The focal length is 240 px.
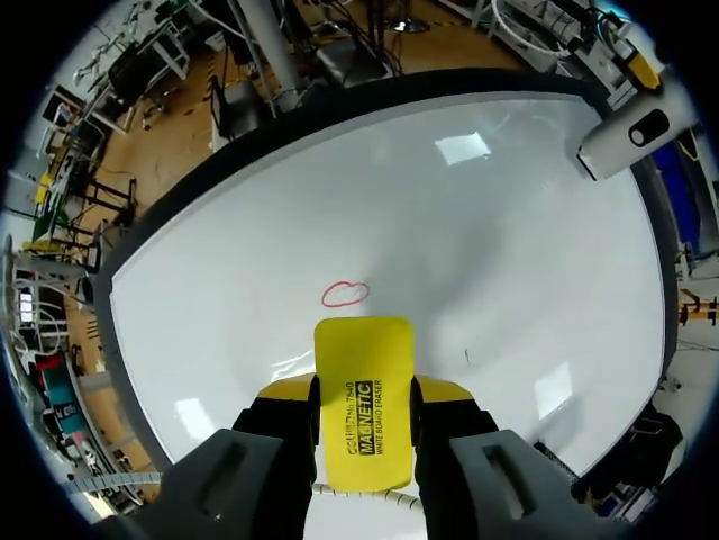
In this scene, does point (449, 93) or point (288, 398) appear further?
point (449, 93)

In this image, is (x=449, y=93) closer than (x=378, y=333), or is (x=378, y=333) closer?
(x=378, y=333)

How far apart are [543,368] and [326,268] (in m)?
0.226

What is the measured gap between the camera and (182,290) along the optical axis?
0.199m

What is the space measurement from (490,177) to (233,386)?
0.317 meters

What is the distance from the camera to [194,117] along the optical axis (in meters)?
1.112

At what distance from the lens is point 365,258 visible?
0.188 metres

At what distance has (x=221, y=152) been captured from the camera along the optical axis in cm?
21.4

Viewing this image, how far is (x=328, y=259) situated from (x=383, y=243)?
4.6 centimetres

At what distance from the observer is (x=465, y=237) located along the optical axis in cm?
18.3

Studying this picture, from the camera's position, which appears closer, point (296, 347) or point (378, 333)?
point (378, 333)

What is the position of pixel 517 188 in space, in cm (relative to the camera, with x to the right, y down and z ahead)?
(14.6, -8.3, 18.2)

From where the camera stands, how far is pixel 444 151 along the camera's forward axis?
0.190 m

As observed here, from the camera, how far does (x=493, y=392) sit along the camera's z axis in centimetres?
17.1

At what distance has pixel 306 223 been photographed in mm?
193

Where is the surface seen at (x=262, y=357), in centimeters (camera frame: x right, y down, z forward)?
(-9.1, 7.3, 18.8)

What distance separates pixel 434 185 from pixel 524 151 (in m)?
0.121
